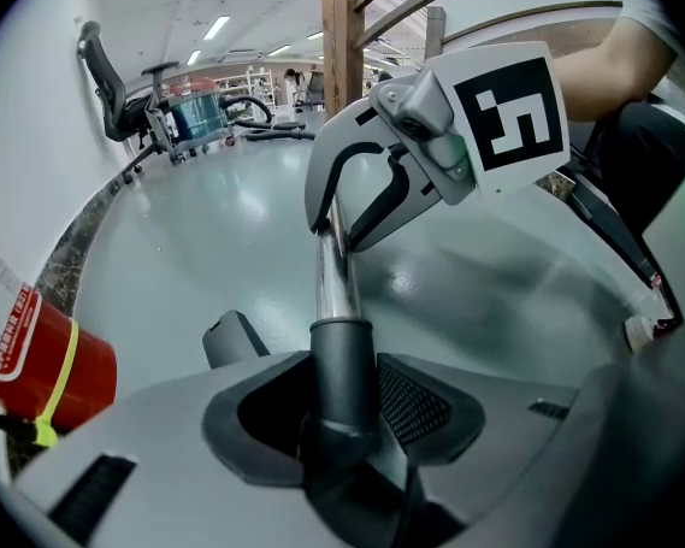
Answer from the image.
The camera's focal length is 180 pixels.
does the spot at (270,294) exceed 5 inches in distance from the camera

Yes.

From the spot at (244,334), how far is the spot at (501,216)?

50.3 centimeters.

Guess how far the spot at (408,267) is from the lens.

22.1 centimeters.

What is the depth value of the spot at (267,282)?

20.6 centimeters.

